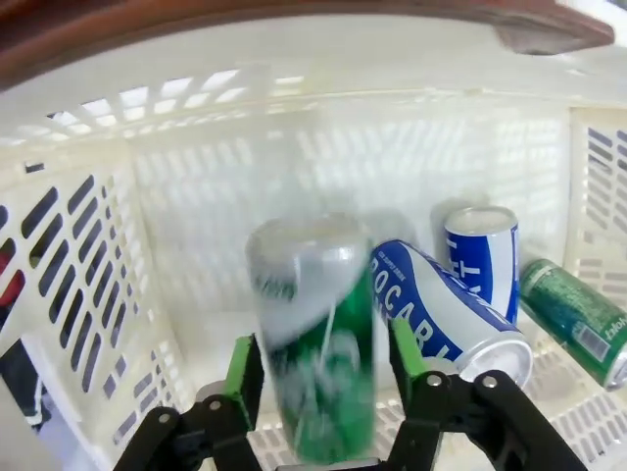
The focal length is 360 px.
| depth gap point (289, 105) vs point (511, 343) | 0.055 m |
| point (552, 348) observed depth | 0.296 m |
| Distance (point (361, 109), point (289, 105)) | 0.047 m |
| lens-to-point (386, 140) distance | 0.228 m |
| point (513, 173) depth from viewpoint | 0.252 m |
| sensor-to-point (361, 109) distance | 0.218 m |
